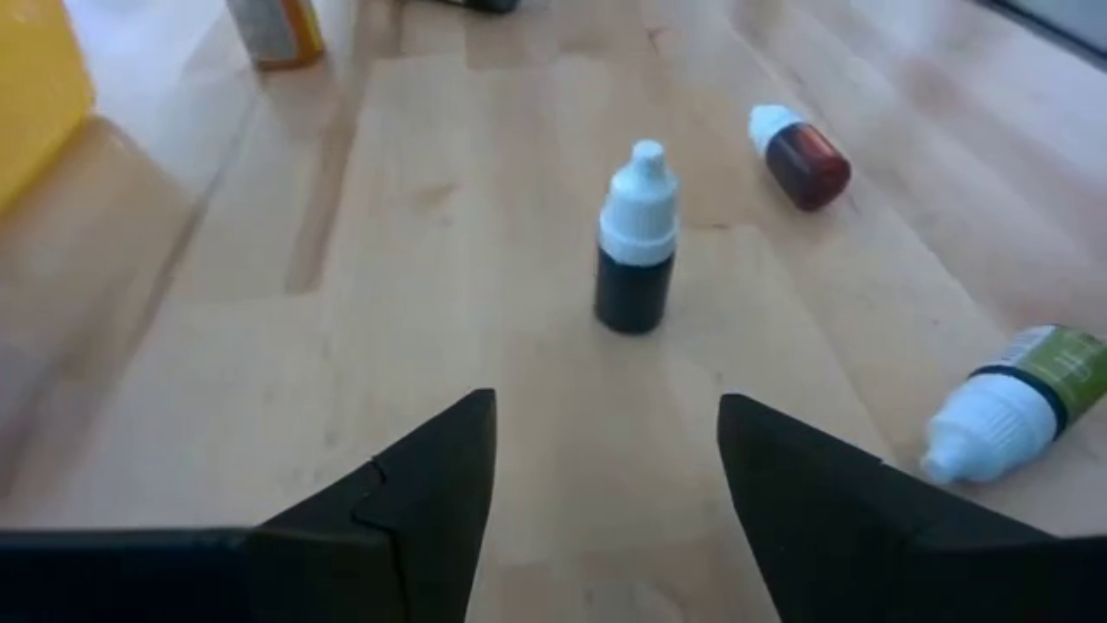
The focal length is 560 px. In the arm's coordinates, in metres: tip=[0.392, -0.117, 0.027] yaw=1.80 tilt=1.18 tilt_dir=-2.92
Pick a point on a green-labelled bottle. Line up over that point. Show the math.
Green-labelled bottle: at (1021, 407)
Spot straight below the gripper: (605, 458)
Gap right in the picture ≈ 0.080 m
Gap up in the picture ≈ 0.000 m
Picture right, in the arm's axes = (cos(yaw), sin(yaw)) = (cos(1.80), sin(1.80)) = (-0.227, 0.974)
Picture up, in the arm's axes = (-sin(yaw), cos(yaw)) = (-0.974, -0.227)
Move = gap right * picture right + gap up * picture up = 0.080 * (-0.227, 0.974) + 0.000 * (-0.974, -0.227) = (-0.018, 0.078) m
Target = tip + move = (0.392, -0.117) + (-0.018, 0.078) = (0.374, -0.039) m
Length of the move = sqrt((-0.018)^2 + 0.078^2) = 0.080 m
Lined up before moving (within 0.02 m)? 0.080 >= 0.02, so no
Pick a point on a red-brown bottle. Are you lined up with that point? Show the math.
Red-brown bottle: at (799, 156)
Spot straight below the gripper: (605, 458)
Gap right in the picture ≈ 0.064 m
Gap up in the picture ≈ 0.092 m
Picture right, in the arm's axes = (cos(yaw), sin(yaw)) = (cos(1.80), sin(1.80)) = (-0.227, 0.974)
Picture up, in the arm's axes = (-sin(yaw), cos(yaw)) = (-0.974, -0.227)
Move = gap right * picture right + gap up * picture up = 0.064 * (-0.227, 0.974) + 0.092 * (-0.974, -0.227) = (-0.104, 0.041) m
Target = tip + move = (0.392, -0.117) + (-0.104, 0.041) = (0.288, -0.076) m
Length of the move = sqrt((-0.104)^2 + 0.041^2) = 0.112 m
Lined up (within 0.02 m)? 0.112 >= 0.02, so no
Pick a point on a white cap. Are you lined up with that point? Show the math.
White cap: at (635, 243)
Spot straight below the gripper: (605, 458)
Gap right in the picture ≈ 0.007 m
Gap up in the picture ≈ 0.034 m
Picture right, in the arm's axes = (cos(yaw), sin(yaw)) = (cos(1.80), sin(1.80)) = (-0.227, 0.974)
Picture up, in the arm's axes = (-sin(yaw), cos(yaw)) = (-0.974, -0.227)
Move = gap right * picture right + gap up * picture up = 0.007 * (-0.227, 0.974) + 0.034 * (-0.974, -0.227) = (-0.035, -0.001) m
Target = tip + move = (0.392, -0.117) + (-0.035, -0.001) = (0.357, -0.118) m
Length of the move = sqrt((-0.035)^2 + (-0.001)^2) = 0.035 m
Lined up (within 0.02 m)? 0.035 >= 0.02, so no
